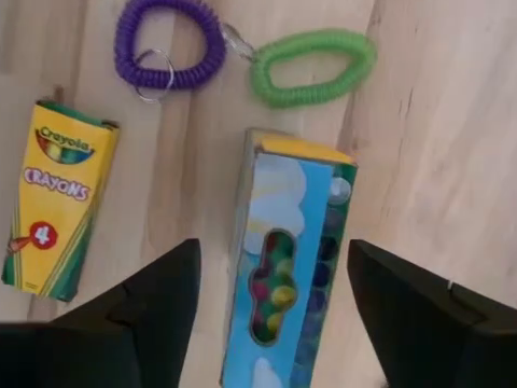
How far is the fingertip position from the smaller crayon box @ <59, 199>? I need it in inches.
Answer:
4.7
